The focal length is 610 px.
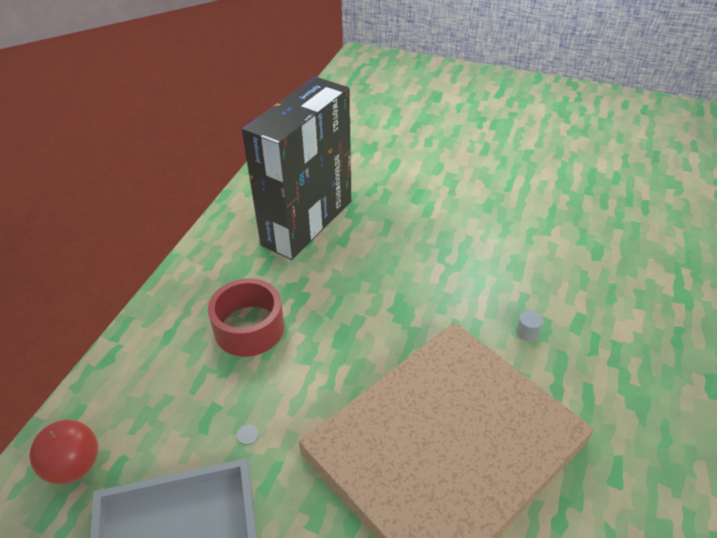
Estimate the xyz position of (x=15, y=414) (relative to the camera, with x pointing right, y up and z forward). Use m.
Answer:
(-0.933, -0.397, 1.673)

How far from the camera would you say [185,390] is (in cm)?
75.1

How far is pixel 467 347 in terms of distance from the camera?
0.759 metres

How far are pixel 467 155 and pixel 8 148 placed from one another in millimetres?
2232

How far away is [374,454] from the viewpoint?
0.660 m

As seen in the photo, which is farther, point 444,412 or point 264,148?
point 264,148

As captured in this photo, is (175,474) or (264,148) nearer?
(175,474)

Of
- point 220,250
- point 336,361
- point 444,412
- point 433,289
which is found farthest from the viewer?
point 220,250

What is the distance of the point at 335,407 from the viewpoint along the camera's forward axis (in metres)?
0.734

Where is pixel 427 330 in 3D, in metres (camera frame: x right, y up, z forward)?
(0.092, -0.081, 0.815)

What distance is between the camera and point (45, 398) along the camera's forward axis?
1.709 meters

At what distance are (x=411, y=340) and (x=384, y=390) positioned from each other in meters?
0.107

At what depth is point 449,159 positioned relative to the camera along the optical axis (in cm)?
108.6

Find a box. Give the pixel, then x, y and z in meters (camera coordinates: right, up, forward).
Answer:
(445, 444), at (0.095, -0.190, 0.668)

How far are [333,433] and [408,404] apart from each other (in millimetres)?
92

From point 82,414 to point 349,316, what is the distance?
1.141 ft

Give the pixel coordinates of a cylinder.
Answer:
(529,325)

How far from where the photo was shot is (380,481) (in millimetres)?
638

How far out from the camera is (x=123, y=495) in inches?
25.38
